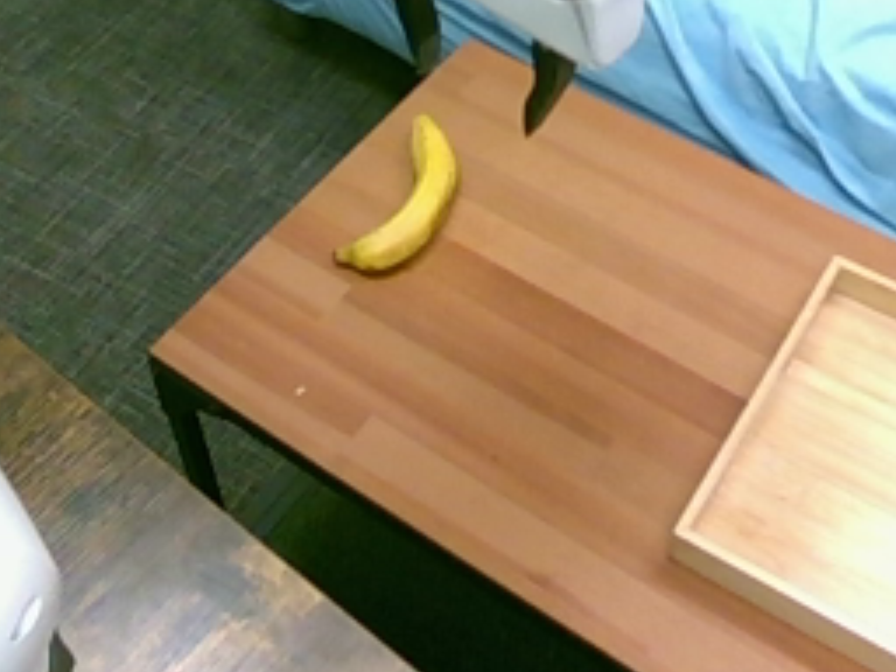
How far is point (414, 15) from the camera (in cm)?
88.3
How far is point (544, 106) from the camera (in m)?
0.86
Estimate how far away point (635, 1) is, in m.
0.76
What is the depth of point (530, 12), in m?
0.79
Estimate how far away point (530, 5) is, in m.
0.79
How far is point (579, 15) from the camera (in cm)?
76.2
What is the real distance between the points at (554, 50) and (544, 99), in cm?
4.8
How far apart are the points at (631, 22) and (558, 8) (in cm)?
4.1
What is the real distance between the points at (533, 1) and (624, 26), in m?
0.05
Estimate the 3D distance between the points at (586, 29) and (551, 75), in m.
0.07
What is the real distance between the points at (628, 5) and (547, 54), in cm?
7.2
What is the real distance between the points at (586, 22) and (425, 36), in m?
0.16
